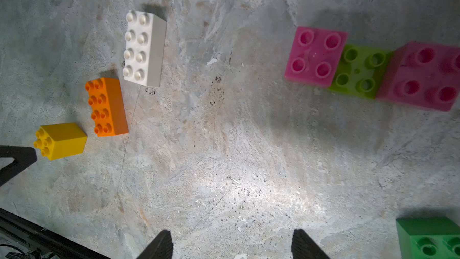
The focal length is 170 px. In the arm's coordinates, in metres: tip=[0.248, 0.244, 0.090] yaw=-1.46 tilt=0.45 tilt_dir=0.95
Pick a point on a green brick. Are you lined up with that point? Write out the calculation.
Green brick: pixel (363, 62)
Where the gripper would land: (258, 180)
Error right in the picture: about 0.073 m
Error up in the picture: about 0.098 m
Picture right, in the arm's axes = (cos(yaw), sin(yaw)) = (cos(-1.46), sin(-1.46)) = (0.111, -0.994)
Picture up, in the arm's axes = (-sin(yaw), cos(yaw)) = (0.994, 0.111)
Move = error right * picture right + error up * picture up = 0.073 * (0.111, -0.994) + 0.098 * (0.994, 0.111) = (0.106, -0.062) m
Goal = tip + move = (0.248, 0.244) + (0.106, -0.062) = (0.354, 0.182) m
Length of the move = sqrt(0.106^2 + (-0.062)^2) = 0.123 m
Lined up (within 0.02 m)? 0.123 >= 0.02, so no
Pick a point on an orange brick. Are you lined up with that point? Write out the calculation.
Orange brick: pixel (103, 89)
Where the gripper would land: (258, 180)
Error right in the picture: about -0.182 m
Error up in the picture: about 0.087 m
Picture right, in the arm's axes = (cos(yaw), sin(yaw)) = (cos(-1.46), sin(-1.46)) = (0.111, -0.994)
Picture up, in the arm's axes = (-sin(yaw), cos(yaw)) = (0.994, 0.111)
Move = error right * picture right + error up * picture up = -0.182 * (0.111, -0.994) + 0.087 * (0.994, 0.111) = (0.066, 0.191) m
Goal = tip + move = (0.248, 0.244) + (0.066, 0.191) = (0.314, 0.435) m
Length of the move = sqrt(0.066^2 + 0.191^2) = 0.202 m
Lined up (within 0.02 m)? 0.202 >= 0.02, so no
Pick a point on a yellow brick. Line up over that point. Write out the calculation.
Yellow brick: pixel (62, 139)
Where the gripper would land: (258, 180)
Error right in the picture: about -0.255 m
Error up in the picture: about 0.028 m
Picture right, in the arm's axes = (cos(yaw), sin(yaw)) = (cos(-1.46), sin(-1.46)) = (0.111, -0.994)
Picture up, in the arm's axes = (-sin(yaw), cos(yaw)) = (0.994, 0.111)
Move = error right * picture right + error up * picture up = -0.255 * (0.111, -0.994) + 0.028 * (0.994, 0.111) = (0.000, 0.257) m
Goal = tip + move = (0.248, 0.244) + (0.000, 0.257) = (0.248, 0.501) m
Length of the move = sqrt(0.000^2 + 0.257^2) = 0.257 m
Already lined up (within 0.02 m)? 0.257 >= 0.02, so no
